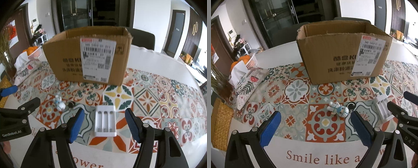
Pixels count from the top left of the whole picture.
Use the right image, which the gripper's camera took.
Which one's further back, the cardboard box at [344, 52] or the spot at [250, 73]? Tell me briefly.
The spot at [250, 73] is the farther one.

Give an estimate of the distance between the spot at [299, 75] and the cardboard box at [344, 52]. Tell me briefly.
About 18.3 centimeters apart.

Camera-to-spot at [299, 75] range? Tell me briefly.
Maybe 30.1 centimeters.

